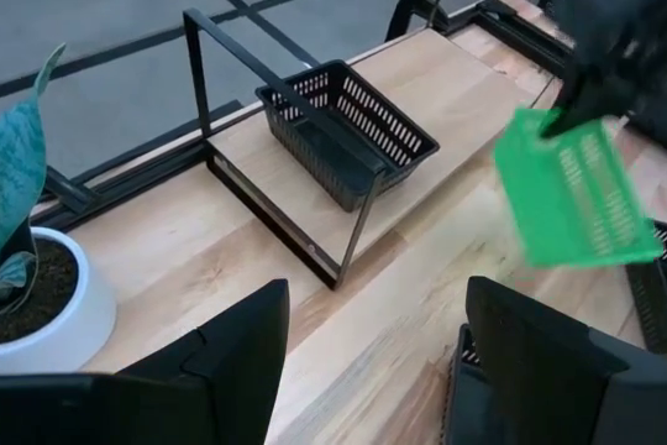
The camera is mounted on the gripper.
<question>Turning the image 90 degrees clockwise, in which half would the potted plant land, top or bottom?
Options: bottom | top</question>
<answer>top</answer>
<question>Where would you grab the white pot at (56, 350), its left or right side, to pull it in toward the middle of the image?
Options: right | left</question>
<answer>right</answer>
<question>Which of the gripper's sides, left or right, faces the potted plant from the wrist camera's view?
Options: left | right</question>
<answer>left</answer>
